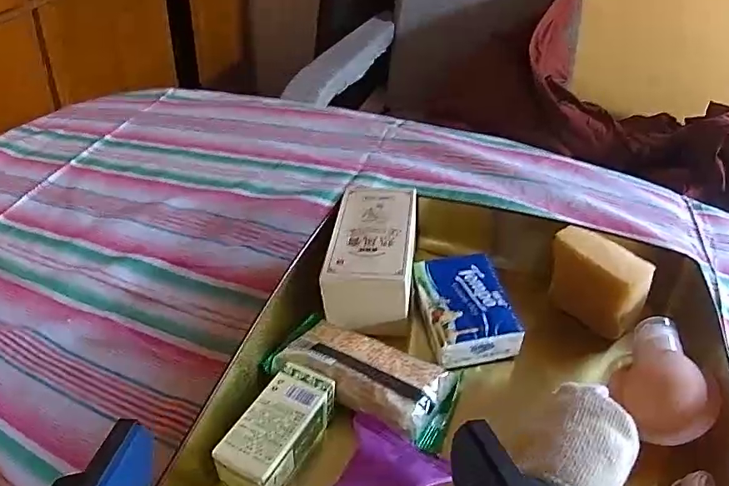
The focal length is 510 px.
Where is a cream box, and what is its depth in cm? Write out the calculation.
Pixel: (369, 258)
Opposite edges: (325, 257), (412, 263)
Apparent size = √((412 - 325)² + (263 - 257)²) = 87 px
True size ≈ 5.2 cm
Depth = focal length · true size / apparent size = 510 · 5.2 / 87 = 30.5 cm
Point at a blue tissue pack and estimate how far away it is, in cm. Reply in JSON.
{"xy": [466, 311], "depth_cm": 29.2}
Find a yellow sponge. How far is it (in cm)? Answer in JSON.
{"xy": [601, 281], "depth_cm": 28.5}
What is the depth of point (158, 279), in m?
0.382
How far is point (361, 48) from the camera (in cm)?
83.0
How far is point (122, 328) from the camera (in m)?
0.346
